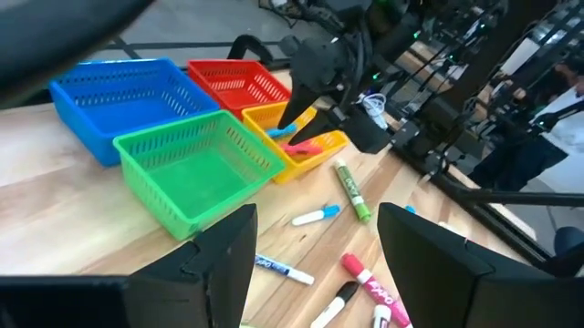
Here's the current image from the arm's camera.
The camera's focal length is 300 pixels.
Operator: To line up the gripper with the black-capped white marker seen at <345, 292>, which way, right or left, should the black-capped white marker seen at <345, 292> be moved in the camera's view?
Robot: Left.
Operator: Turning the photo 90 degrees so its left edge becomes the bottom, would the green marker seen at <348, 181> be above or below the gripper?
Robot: Above.
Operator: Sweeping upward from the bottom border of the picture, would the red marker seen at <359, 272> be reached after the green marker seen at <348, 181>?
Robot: No.
